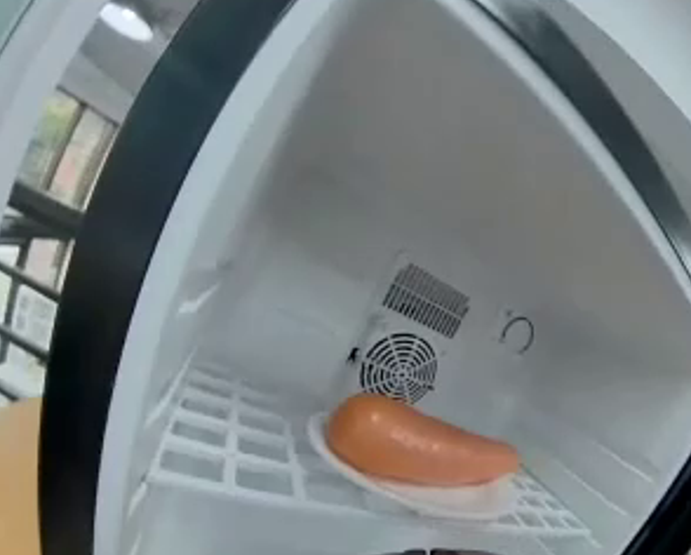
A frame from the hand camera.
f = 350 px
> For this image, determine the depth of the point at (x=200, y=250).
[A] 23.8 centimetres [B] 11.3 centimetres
B
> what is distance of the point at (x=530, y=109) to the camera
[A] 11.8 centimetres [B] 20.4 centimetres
A
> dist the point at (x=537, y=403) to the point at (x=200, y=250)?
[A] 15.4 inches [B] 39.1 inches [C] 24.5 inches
A
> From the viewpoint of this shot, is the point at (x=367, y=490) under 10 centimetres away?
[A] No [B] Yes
A
